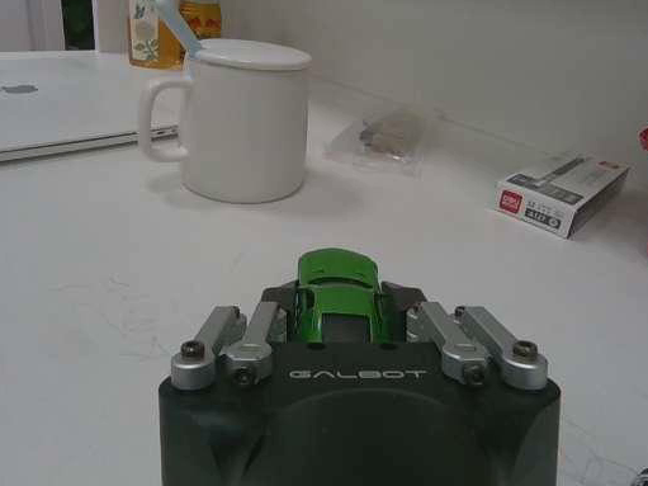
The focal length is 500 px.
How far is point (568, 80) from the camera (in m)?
0.487
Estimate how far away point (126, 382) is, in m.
0.188
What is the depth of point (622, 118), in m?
0.457
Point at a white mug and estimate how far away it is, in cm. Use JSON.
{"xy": [235, 122], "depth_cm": 31.4}
